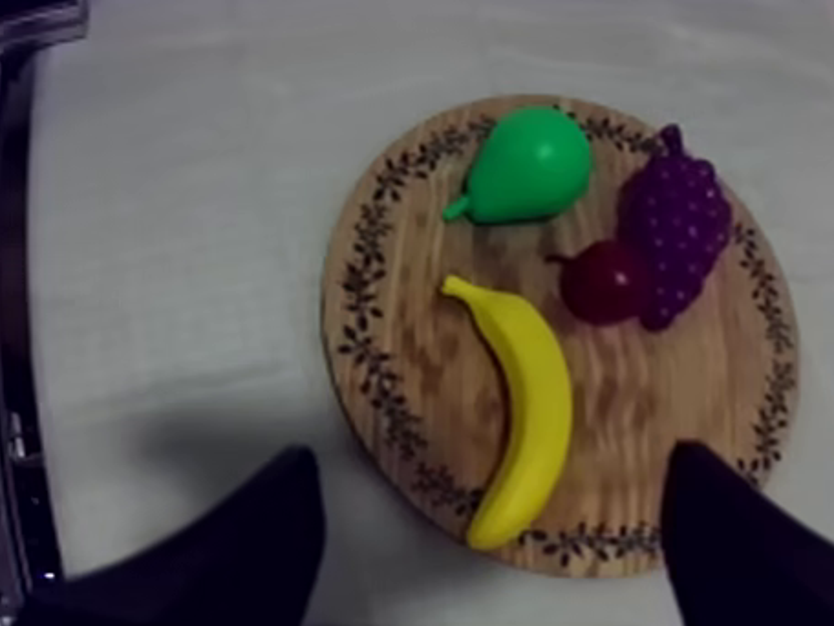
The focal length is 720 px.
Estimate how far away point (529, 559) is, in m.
0.357
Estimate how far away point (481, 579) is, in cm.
35.7
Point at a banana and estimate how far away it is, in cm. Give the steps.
Position in the image: (527, 405)
Edge pixels: (503, 294), (525, 529)
Span in the image = √((525 - 503)² + (529 - 294)²) = 236 px
True span ≈ 12.5 cm
Distance from the camera = focal length · true span / span in the image = 720 · 12.5 / 236 = 38.1 cm
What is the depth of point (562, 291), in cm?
41.5
